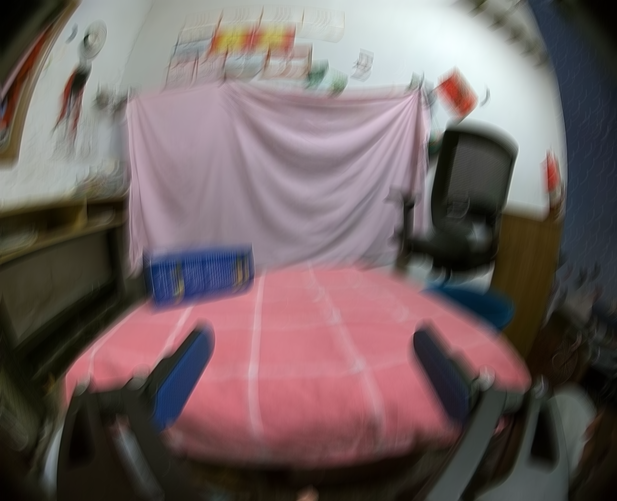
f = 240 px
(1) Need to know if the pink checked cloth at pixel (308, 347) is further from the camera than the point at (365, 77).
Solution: No.
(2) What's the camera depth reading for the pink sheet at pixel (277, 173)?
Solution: 123.9 cm.
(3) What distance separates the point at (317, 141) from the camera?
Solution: Approximately 121.6 cm.
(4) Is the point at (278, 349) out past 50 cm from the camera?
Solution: No.
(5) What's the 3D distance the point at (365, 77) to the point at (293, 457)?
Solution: Estimated: 170.3 cm.
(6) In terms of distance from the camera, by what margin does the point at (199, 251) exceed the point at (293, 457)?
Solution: Something like 23.6 cm.
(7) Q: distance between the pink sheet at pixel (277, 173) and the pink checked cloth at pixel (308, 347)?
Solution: About 115.6 cm.
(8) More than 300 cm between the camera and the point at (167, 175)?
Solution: No.
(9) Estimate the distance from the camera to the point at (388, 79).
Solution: Estimated at 115.9 cm.
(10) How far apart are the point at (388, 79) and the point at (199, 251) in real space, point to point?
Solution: 157.0 cm
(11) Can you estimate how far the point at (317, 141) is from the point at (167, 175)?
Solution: 87.3 cm or so.
